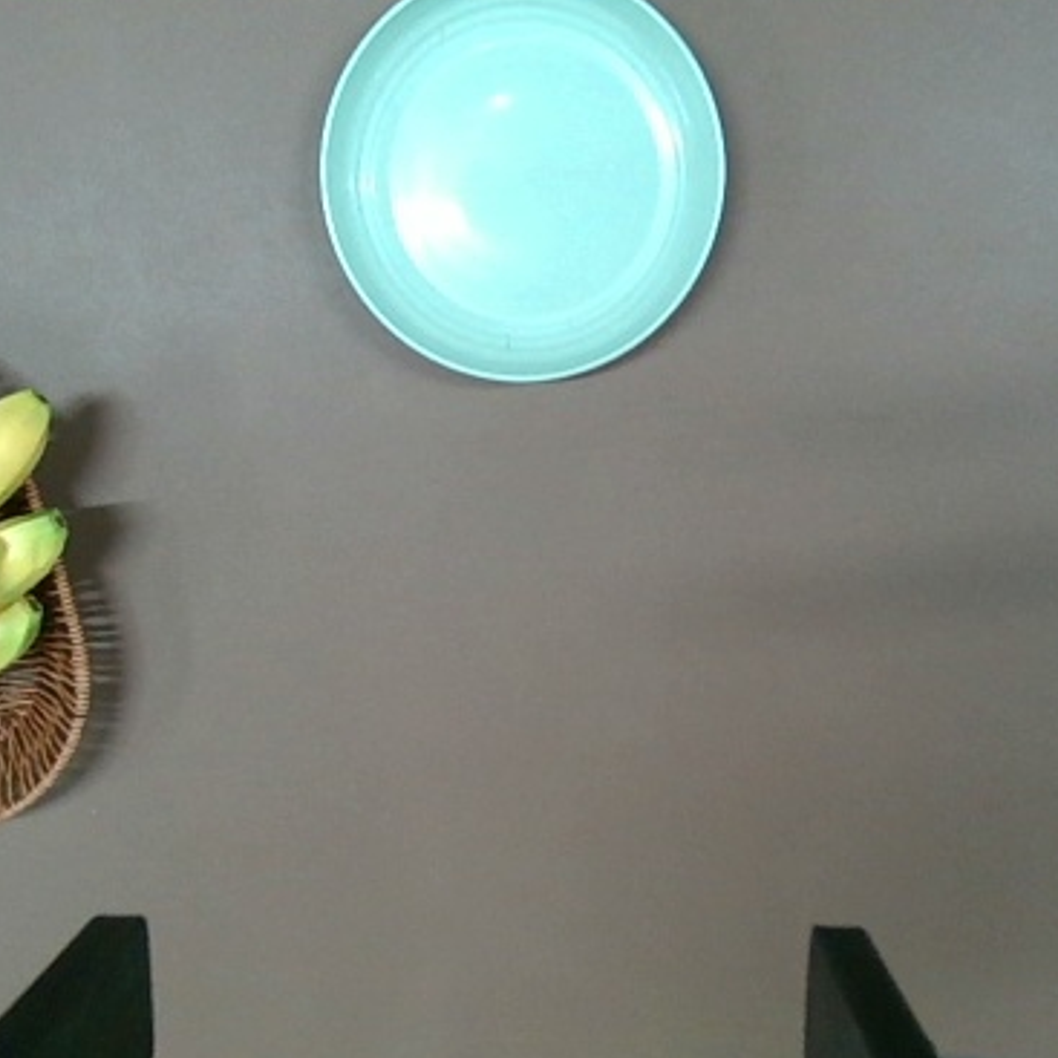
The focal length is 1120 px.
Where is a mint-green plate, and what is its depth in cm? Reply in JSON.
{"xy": [520, 159], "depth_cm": 56.4}
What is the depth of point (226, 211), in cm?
57.4
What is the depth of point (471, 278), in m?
0.575
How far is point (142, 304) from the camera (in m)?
0.584
